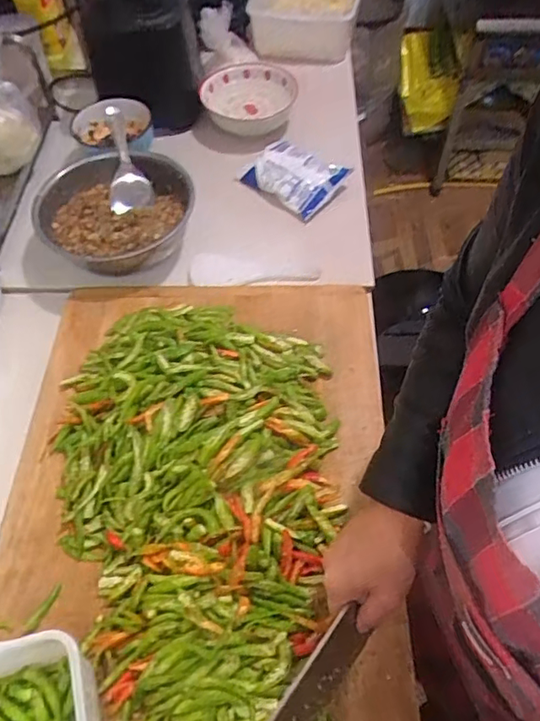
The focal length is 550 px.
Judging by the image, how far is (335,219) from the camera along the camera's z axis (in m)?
0.94

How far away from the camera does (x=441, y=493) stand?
318mm

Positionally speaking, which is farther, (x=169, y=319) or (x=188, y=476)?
(x=169, y=319)

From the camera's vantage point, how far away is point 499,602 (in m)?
0.28

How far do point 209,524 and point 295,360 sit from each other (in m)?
0.25

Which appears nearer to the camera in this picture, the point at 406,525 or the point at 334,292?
the point at 406,525

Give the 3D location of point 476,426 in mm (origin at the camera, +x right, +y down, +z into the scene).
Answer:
(109, 35, 288)

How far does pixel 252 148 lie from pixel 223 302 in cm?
38.7

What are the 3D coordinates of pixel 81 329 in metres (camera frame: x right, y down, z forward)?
(-0.275, -0.045, 0.794)

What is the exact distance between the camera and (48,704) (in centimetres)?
50.8

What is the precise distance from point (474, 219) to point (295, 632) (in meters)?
1.95

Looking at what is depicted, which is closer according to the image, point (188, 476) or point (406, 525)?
point (406, 525)

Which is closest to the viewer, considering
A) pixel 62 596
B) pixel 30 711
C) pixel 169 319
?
pixel 30 711

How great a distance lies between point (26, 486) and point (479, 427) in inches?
22.00

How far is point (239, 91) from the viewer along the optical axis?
3.316 feet

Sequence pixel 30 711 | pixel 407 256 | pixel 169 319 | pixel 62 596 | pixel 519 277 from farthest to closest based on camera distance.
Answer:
pixel 407 256 → pixel 169 319 → pixel 62 596 → pixel 30 711 → pixel 519 277

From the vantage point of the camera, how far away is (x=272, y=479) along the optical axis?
23.12 inches

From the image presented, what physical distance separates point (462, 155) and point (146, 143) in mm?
1627

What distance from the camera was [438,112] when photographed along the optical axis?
1966mm

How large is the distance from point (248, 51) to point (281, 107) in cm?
13.2

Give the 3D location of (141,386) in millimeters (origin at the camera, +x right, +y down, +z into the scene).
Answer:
(-153, 31, 650)

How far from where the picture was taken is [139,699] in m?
0.51

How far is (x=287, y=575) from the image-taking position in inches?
22.08
